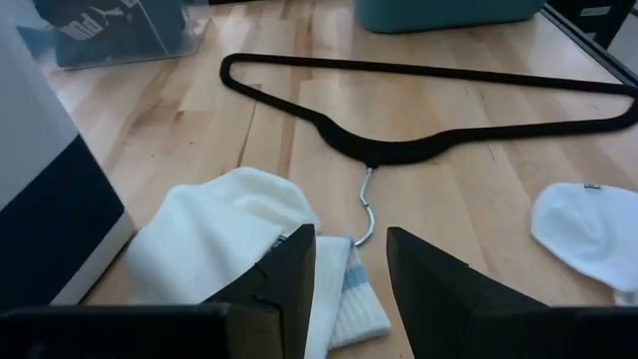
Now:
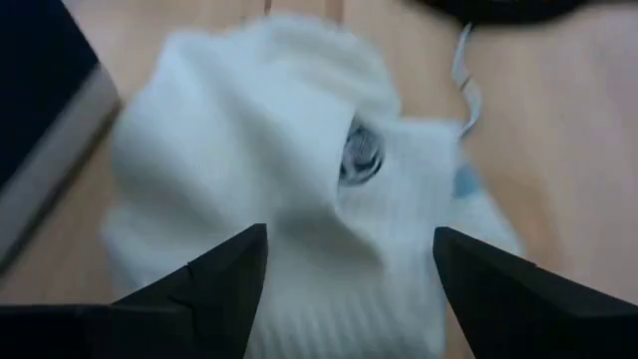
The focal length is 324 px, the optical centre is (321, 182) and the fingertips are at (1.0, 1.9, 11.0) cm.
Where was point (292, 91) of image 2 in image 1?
[237, 222]
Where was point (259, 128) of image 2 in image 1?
[215, 244]
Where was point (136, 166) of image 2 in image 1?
[136, 275]
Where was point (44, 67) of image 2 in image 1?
[91, 219]
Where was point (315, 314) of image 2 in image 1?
out of view
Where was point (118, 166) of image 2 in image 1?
[129, 274]
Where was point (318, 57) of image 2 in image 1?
[263, 194]
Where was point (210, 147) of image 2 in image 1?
[182, 261]
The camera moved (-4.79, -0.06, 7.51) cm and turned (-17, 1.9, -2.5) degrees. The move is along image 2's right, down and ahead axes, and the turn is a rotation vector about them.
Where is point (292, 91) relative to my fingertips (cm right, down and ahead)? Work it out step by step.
In image 1: (237, 222)
Lens distortion: small
Corrected for the turn = (237, 222) rotated by (17, -1.9, 2.5) degrees = (225, 121)
Shift in x = 225 - 292 = -67 px
Pixels from centre = 225 - 321 = -96 px
Depth = (focal length * move right - pixels from centre * move ahead) / shift = (324 * (-4.79) - (-96) * 7.51) / (-67) = (-1551.96 - (-720.96)) / (-67) = -831 / (-67) = 12.4 cm
Right of the camera = (x - centre x) * depth / focal length = (292 - 321) * 12.4 / 324 = -1.1 cm
Down from the camera = (y - centre y) * depth / focal length = (91 - 182) * 12.4 / 324 = -3.5 cm
From the fingertips = (right, down, depth) - fingertips = (-1.1, -3.5, 12.4) - (1.0, 1.9, 11.0) = (-2.1, -5.4, 1.4) cm
Would closing now pinch that exact spot? no
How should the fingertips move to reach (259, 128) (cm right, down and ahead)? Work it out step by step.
In image 1: (215, 244)
Lens distortion: small
Corrected for the turn = (215, 244) rotated by (17, -1.9, 2.5) degrees = (204, 142)
Shift in x = 204 - 259 = -55 px
Pixels from centre = 204 - 321 = -117 px
Depth = (focal length * move right - pixels from centre * move ahead) / shift = (324 * (-4.79) - (-117) * 7.51) / (-55) = (-1551.96 - (-878.67)) / (-55) = -673.29 / (-55) = 12.2 cm
Right of the camera = (x - centre x) * depth / focal length = (259 - 321) * 12.2 / 324 = -2.3 cm
Down from the camera = (y - centre y) * depth / focal length = (128 - 182) * 12.2 / 324 = -2.0 cm
From the fingertips = (right, down, depth) - fingertips = (-2.3, -2.0, 12.2) - (1.0, 1.9, 11.0) = (-3.3, -3.9, 1.2) cm
Would closing now pinch that exact spot? no
